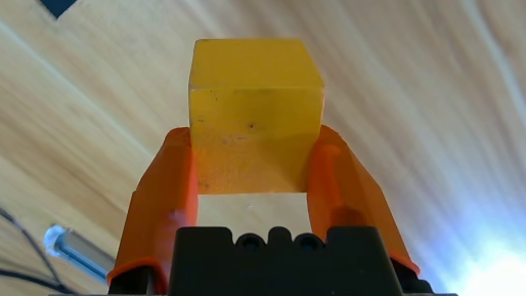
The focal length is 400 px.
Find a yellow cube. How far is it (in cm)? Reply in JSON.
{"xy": [256, 90], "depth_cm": 11.8}
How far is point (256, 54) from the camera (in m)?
0.136
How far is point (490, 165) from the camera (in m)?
0.273
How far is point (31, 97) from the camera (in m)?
0.261
